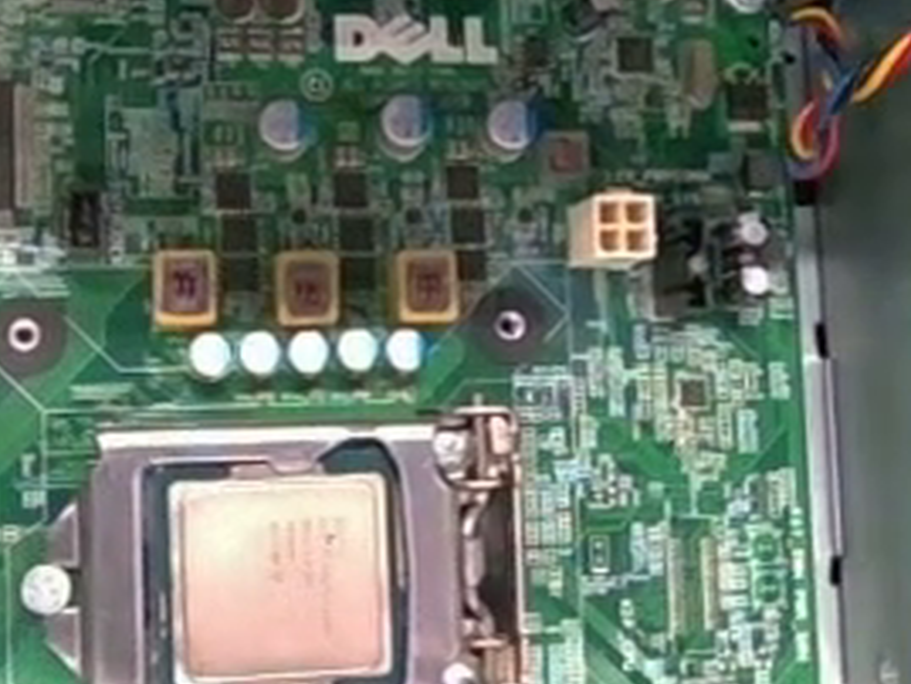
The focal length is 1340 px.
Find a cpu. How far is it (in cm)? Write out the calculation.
Position in the image: (282, 580)
Edge pixels: (171, 585), (391, 585)
Span in the image = 391 - 171 = 220 px
Physical span: about 3.3 cm
Depth = focal length * physical span / span in the image = 1340 * 3.3 / 220 = 20.1 cm
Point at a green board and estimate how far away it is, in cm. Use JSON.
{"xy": [641, 509], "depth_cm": 21.5}
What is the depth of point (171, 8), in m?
0.210
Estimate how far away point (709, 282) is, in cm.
21.2
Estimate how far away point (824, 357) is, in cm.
23.3
